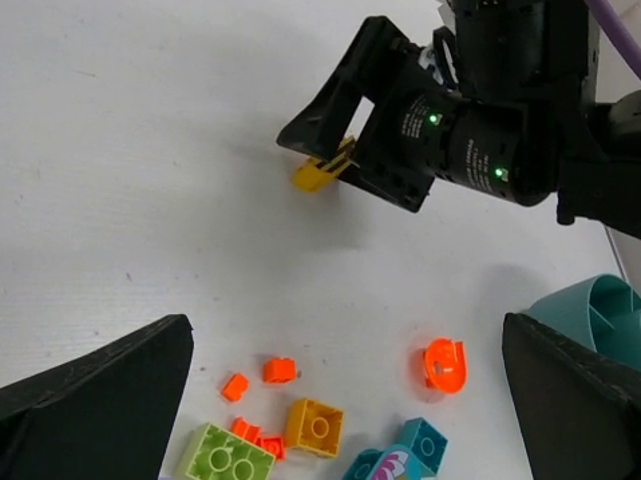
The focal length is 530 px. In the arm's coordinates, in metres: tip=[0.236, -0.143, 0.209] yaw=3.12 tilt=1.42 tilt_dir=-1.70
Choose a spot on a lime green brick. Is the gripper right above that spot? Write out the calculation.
Lime green brick: at (221, 464)
Spot straight below the gripper: (138, 436)
Offset right in the picture ≈ 0.044 m
Offset up in the picture ≈ -0.014 m
Picture right, in the arm's axes = (cos(yaw), sin(yaw)) = (cos(3.12), sin(3.12)) = (-1.000, 0.022)
Picture up, in the arm's axes = (-sin(yaw), cos(yaw)) = (-0.022, -1.000)
Move = offset right * picture right + offset up * picture up = 0.044 * (-1.000, 0.022) + (-0.014) * (-0.022, -1.000) = (-0.044, 0.015) m
New position = tip + move = (0.236, -0.143) + (-0.044, 0.015) = (0.192, -0.128) m
Length of the move = sqrt((-0.044)^2 + 0.015^2) = 0.046 m
Lined up (within 0.02 m)? 0.046 >= 0.02, so no
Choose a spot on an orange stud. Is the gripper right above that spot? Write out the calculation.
Orange stud: at (444, 360)
Spot straight below the gripper: (138, 436)
Offset right in the picture ≈ 0.231 m
Offset up in the picture ≈ 0.085 m
Picture right, in the arm's axes = (cos(yaw), sin(yaw)) = (cos(3.12), sin(3.12)) = (-1.000, 0.022)
Picture up, in the arm's axes = (-sin(yaw), cos(yaw)) = (-0.022, -1.000)
Move = offset right * picture right + offset up * picture up = 0.231 * (-1.000, 0.022) + 0.085 * (-0.022, -1.000) = (-0.233, -0.080) m
New position = tip + move = (0.236, -0.143) + (-0.233, -0.080) = (0.003, -0.223) m
Length of the move = sqrt((-0.233)^2 + (-0.080)^2) = 0.246 m
Lined up (within 0.02 m)? 0.246 >= 0.02, so no
